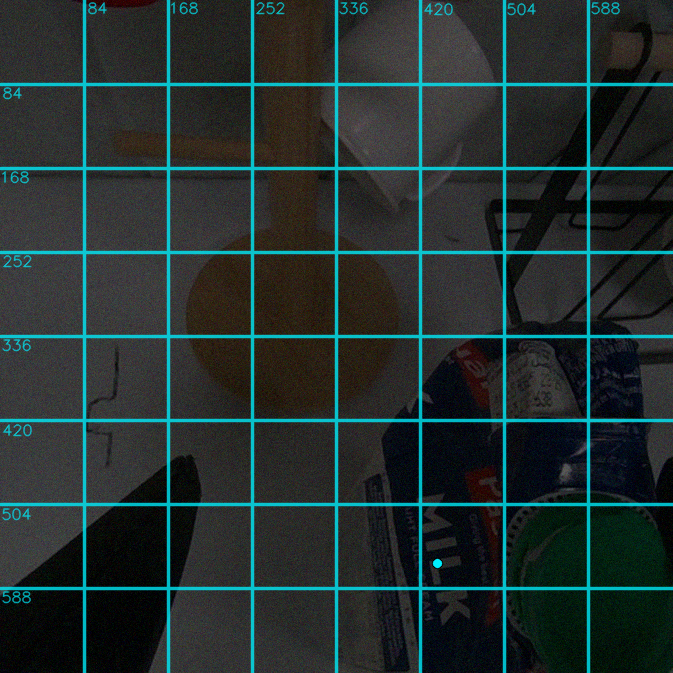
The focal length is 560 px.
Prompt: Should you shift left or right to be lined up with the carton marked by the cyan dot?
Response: right

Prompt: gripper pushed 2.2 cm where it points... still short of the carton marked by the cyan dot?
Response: yes

